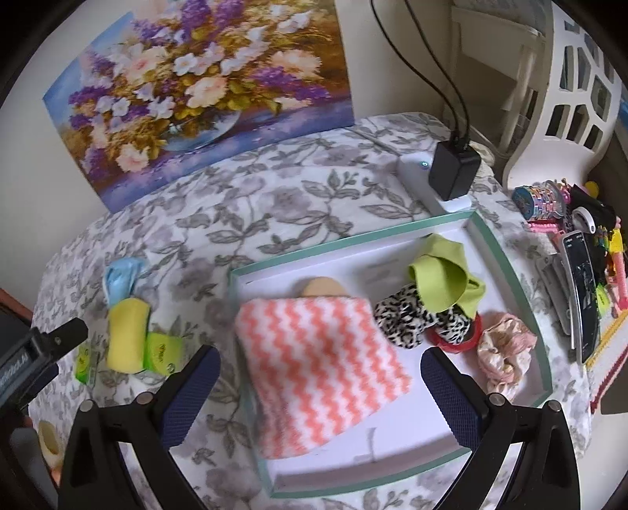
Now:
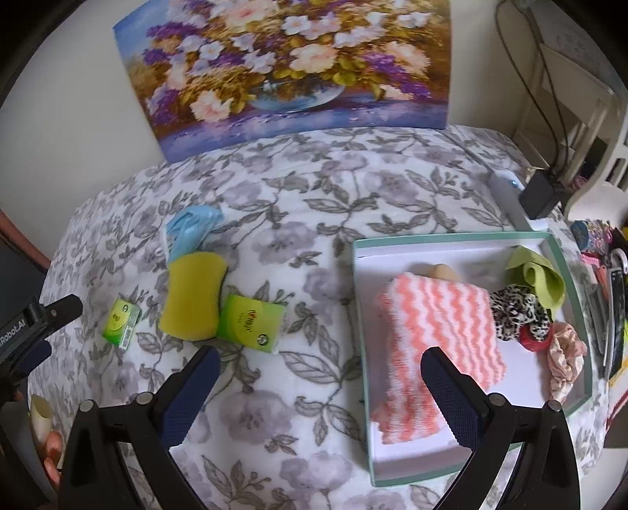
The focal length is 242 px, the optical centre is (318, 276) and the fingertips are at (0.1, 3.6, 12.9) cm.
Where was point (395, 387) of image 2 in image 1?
[266, 407]
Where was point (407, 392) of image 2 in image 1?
[274, 412]
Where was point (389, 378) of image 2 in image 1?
[258, 399]
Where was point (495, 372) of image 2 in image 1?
[390, 387]
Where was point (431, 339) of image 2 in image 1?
[280, 364]
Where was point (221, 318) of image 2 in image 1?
[146, 353]
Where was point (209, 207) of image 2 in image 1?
[129, 259]
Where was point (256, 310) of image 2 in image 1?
[165, 343]
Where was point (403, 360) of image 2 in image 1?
[261, 383]
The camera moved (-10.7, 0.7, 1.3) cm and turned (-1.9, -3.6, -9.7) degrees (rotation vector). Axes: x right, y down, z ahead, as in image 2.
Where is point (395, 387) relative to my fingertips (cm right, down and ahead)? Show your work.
Match in image 1: (266, 407)
Lens distortion: too large to triangulate
Estimated depth ≈ 16.5 cm
Right of the camera ≈ 6.0 cm
Down from the camera ≈ 8.5 cm
Offset = (right, down, depth) - fingertips = (6.0, 8.5, 16.5) - (0.1, 3.6, 12.9) = (5.9, 4.9, 3.6) cm
Between the fingers? no
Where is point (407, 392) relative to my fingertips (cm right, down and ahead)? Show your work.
Match in image 1: (274, 412)
Lens distortion: too large to triangulate
Estimated depth ≈ 15.8 cm
Right of the camera ≈ 6.7 cm
Down from the camera ≈ 8.7 cm
Offset = (right, down, depth) - fingertips = (6.7, 8.7, 15.8) - (0.1, 3.6, 12.9) = (6.6, 5.1, 2.9) cm
Between the fingers? no
